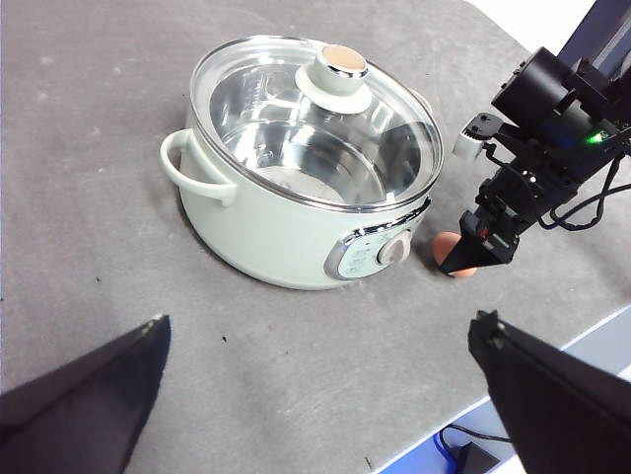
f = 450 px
The fingertips would come level with the lid at (310, 147) after a forward move of 414 millimeters.
The approach depth from the fingertips to the egg at (446, 241) is about 361 millimeters.
Compared with the jaws, the lid at (310, 147) is off to the left.
Horizontally, the egg at (446, 241) is offset from the gripper to the right.
